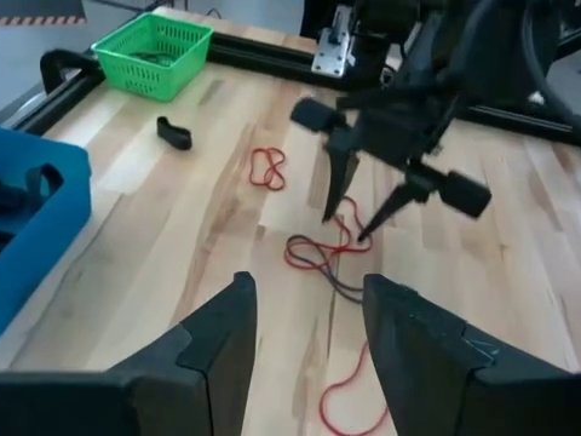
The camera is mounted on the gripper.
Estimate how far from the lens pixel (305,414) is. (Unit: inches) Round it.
Approximately 11in.
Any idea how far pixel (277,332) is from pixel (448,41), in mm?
Straight line: 249mm.
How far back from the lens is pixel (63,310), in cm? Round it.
Pixel (63,310) sits about 30cm away.
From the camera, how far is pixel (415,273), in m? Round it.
About 0.39m.
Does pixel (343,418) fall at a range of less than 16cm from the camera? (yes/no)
No
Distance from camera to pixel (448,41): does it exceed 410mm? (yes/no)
No
